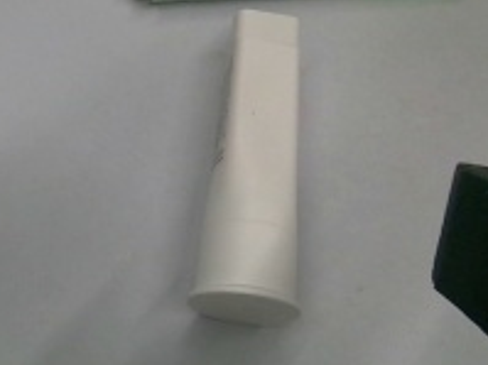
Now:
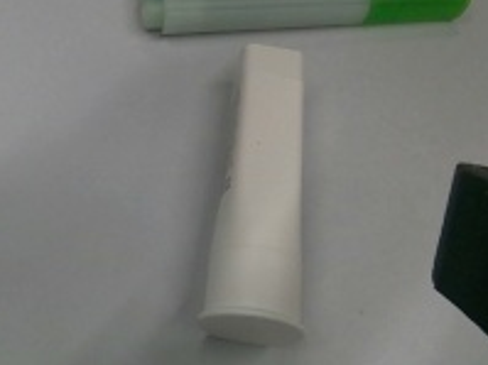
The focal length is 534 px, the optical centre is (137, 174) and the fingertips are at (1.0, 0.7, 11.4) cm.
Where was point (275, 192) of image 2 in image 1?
[270, 164]
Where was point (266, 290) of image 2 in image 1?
[260, 267]
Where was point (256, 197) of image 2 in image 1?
[250, 169]
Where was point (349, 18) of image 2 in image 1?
out of view
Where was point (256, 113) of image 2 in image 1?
[250, 82]
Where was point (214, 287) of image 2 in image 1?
[206, 265]
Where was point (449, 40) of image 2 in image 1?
[453, 7]
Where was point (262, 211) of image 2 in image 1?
[256, 184]
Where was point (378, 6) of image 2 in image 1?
out of view
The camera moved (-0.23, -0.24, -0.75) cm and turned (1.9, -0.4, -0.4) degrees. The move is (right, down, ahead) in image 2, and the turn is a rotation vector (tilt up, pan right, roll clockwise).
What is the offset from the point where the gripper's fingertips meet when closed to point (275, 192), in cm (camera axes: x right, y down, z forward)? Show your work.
Same point in image 1: (270, 164)
Lens distortion: small
Without the rotation = (270, 164) rotated by (-1.9, 0.4, 0.4) degrees = (274, 183)
Shift in y = 183 - 192 = -9 px, too small to triangulate
Depth by eye ≈ 14.4 cm
Right of the camera = (x - centre x) × depth / focal length = (275 - 137) × 14.4 / 534 = 3.7 cm
Down from the camera = (y - centre y) × depth / focal length = (192 - 174) × 14.4 / 534 = 0.5 cm
Offset = (right, down, depth) - fingertips = (3.7, 0.5, 14.4) - (1.0, 0.7, 11.4) = (2.7, -0.2, 3.0) cm
Between the fingers? no
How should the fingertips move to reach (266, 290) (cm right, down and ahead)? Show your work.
Same point in image 1: (260, 267)
Lens distortion: small
Without the rotation = (260, 267) rotated by (-1.9, 0.4, 0.4) degrees = (264, 286)
Shift in y = 286 - 290 = -4 px, too small to triangulate
Depth by eye ≈ 13.0 cm
Right of the camera = (x - centre x) × depth / focal length = (266 - 137) × 13.0 / 534 = 3.1 cm
Down from the camera = (y - centre y) × depth / focal length = (290 - 174) × 13.0 / 534 = 2.8 cm
Offset = (right, down, depth) - fingertips = (3.1, 2.8, 13.0) - (1.0, 0.7, 11.4) = (2.1, 2.1, 1.6) cm
Between the fingers? no
